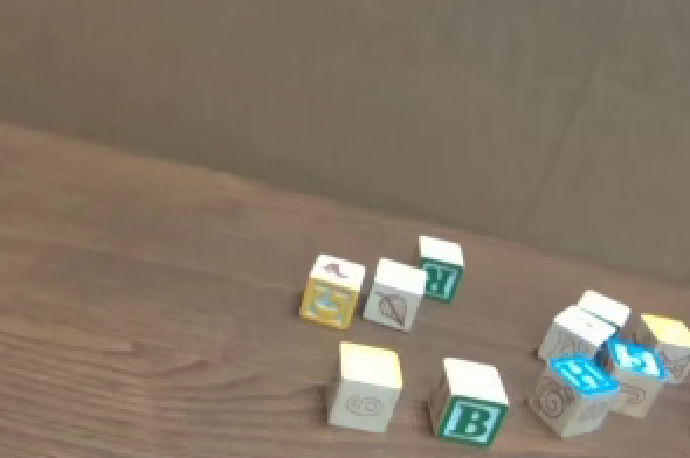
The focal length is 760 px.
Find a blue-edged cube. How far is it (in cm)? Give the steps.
Location: (571, 398)
Endpoints: (547, 424), (599, 367)
Apparent size = sqrt((599 - 547)**2 + (424 - 367)**2) = 77 px
Physical size ~ 4.3 cm
Depth = focal length * physical size / apparent size = 760 * 4.3 / 77 = 42.4 cm
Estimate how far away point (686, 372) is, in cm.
48.3
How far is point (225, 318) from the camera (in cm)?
44.8
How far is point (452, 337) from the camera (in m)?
0.48
